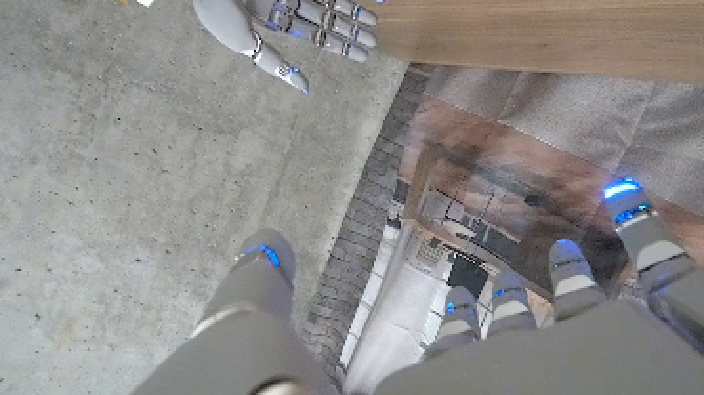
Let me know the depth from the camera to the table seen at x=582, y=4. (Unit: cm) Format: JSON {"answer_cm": 43.7}
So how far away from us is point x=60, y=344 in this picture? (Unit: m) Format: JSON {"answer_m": 0.857}
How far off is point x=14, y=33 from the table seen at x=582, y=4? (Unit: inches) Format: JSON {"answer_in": 32.4}
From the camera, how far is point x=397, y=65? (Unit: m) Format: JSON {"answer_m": 1.030}
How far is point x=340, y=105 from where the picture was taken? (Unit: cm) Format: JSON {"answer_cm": 100.8}
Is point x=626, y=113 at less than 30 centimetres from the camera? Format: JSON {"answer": false}
